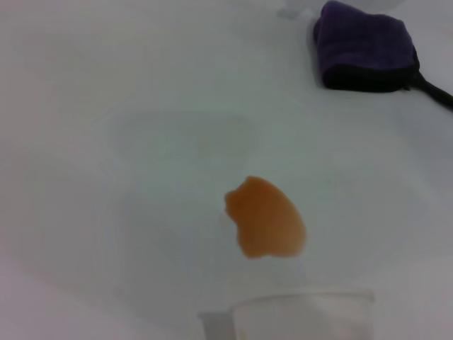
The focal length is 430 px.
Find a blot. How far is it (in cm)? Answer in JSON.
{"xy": [267, 217], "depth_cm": 29.7}
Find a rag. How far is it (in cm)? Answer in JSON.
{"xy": [362, 46], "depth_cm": 38.5}
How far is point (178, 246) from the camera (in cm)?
27.3
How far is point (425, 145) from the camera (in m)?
0.369
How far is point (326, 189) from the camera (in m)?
0.321
